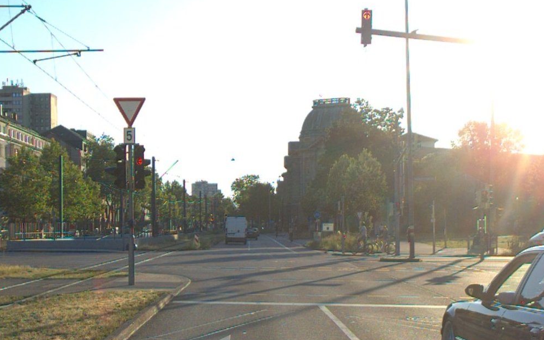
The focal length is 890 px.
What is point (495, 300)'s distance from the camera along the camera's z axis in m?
7.52

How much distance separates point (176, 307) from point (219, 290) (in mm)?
4681

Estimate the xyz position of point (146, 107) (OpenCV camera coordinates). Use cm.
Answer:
(-363, -172, 2583)

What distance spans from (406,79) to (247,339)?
3122cm

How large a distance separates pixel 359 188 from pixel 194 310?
54163mm

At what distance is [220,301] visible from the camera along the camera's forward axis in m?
18.0

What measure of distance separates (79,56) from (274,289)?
7.67 m

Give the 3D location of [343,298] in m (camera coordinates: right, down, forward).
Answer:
(1.54, 2.66, 19.20)

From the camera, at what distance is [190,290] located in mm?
21157

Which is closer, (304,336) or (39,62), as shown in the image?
(304,336)

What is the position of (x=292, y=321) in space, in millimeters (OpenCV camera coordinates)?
(335, 2329, 14259)

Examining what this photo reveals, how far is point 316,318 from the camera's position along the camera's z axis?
1480 centimetres

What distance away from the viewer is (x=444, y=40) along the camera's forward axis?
22768 mm

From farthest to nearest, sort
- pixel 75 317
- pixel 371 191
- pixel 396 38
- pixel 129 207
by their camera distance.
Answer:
pixel 371 191, pixel 129 207, pixel 396 38, pixel 75 317

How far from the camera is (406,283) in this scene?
25616 mm

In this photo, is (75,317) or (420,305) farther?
(420,305)

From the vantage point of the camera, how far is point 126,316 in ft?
44.5

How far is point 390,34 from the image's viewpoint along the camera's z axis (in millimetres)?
22760

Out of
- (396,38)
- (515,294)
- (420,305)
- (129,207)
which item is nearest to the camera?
(515,294)

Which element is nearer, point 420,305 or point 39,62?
point 420,305

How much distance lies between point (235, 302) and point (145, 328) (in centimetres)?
514

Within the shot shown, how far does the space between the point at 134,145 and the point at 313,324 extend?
1048cm

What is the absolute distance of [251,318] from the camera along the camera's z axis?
47.9ft
